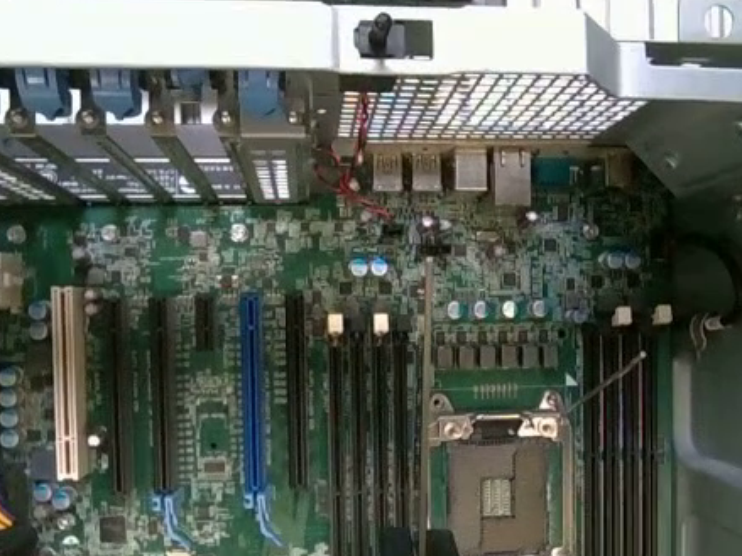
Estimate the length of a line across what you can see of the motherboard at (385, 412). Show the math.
Real size ≈ 27.6 cm
Edges: (1, 449), (594, 393)
Size in the image = √((594 - 1)² + (449 - 393)²) = 596 px
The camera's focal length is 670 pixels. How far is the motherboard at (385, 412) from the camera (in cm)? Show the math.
Distance from the camera = focal length × real size / size in the image = 670 × 27.6 / 596 = 31.0 cm
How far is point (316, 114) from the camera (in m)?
0.237
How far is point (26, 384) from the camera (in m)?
0.303
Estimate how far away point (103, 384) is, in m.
0.306
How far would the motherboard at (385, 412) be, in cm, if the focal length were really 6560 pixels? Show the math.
Distance from the camera = focal length × real size / size in the image = 6560 × 27.6 / 596 = 303.8 cm
